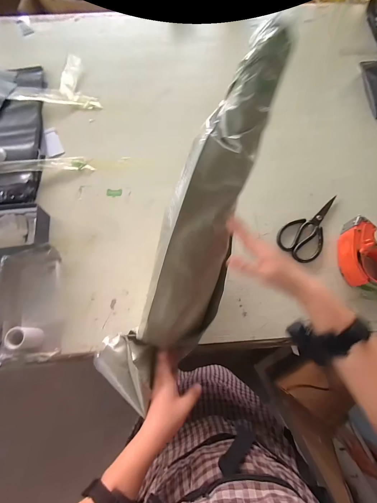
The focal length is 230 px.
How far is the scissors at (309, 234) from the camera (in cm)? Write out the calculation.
Edge pixels: (277, 233), (335, 199)
Physical size across the line of sight: about 16.7 cm
Apparent size = sqrt((335 - 277)^2 + (233 - 199)^2) = 67 px
Distance = focal length * physical size / apparent size = 230 * 16.7 / 67 = 57.3 cm
